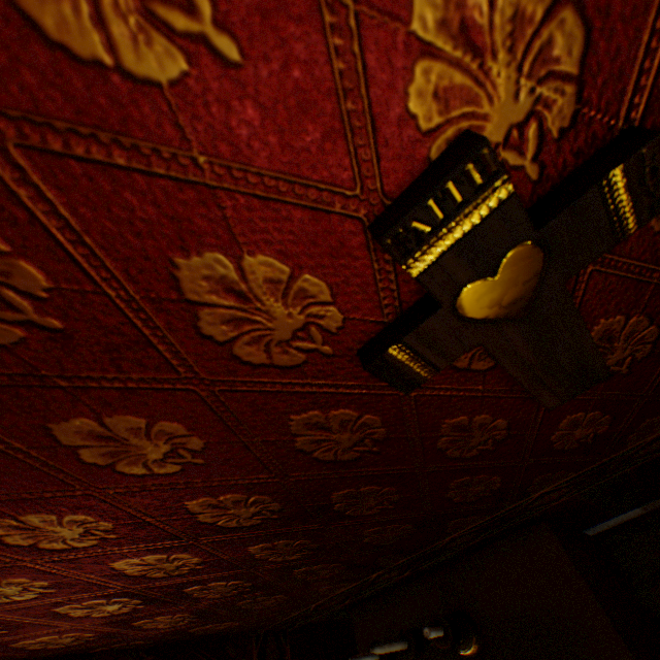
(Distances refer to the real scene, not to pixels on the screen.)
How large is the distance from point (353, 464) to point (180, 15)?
31.3 inches

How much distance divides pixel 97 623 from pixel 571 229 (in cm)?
177

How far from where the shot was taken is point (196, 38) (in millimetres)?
264

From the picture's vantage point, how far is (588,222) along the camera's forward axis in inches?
16.3

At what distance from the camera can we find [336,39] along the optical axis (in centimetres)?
28

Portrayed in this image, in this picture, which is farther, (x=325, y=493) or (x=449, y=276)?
(x=325, y=493)

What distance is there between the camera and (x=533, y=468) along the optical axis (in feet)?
3.50

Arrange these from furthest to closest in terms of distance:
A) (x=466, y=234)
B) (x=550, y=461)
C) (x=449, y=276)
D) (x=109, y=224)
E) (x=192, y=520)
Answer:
(x=550, y=461) → (x=192, y=520) → (x=449, y=276) → (x=466, y=234) → (x=109, y=224)

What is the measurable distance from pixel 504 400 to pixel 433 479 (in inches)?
13.9

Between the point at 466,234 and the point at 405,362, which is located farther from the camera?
the point at 405,362

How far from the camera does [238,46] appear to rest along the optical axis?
27 centimetres

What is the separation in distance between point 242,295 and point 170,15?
0.26m

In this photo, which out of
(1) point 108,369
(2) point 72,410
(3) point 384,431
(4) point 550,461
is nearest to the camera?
(1) point 108,369

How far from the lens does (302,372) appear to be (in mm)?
543

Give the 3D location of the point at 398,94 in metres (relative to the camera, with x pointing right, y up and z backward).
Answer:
(0.07, 0.23, -0.32)

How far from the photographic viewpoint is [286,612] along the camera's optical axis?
1657 mm

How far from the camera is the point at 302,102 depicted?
305mm

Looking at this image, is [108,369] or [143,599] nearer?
[108,369]

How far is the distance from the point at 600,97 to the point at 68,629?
1.91 metres

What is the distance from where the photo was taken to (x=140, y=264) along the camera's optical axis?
1.22ft

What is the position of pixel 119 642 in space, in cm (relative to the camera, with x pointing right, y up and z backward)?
(-88, -131, -138)

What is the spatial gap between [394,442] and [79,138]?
0.74 metres

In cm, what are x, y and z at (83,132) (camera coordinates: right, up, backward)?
(-21, 17, -29)
